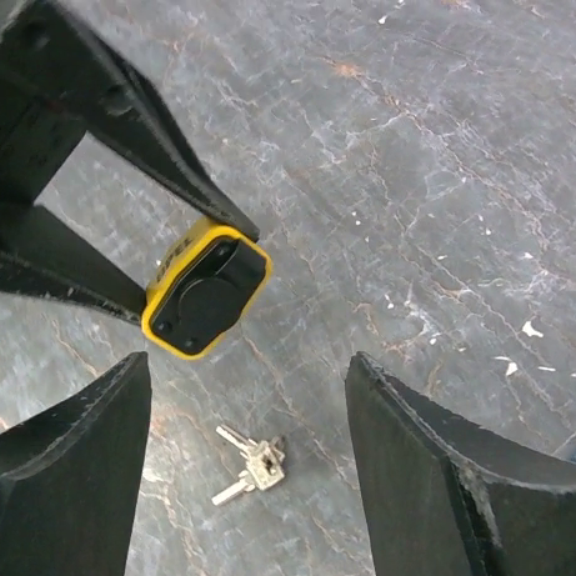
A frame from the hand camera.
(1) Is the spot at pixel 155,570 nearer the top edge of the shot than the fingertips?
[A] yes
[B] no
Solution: [B]
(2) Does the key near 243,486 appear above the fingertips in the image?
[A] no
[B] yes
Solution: [A]
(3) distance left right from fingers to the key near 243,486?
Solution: Left by 0.4 centimetres.
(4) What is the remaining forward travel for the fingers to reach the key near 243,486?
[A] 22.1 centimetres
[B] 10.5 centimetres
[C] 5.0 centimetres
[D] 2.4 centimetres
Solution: [D]
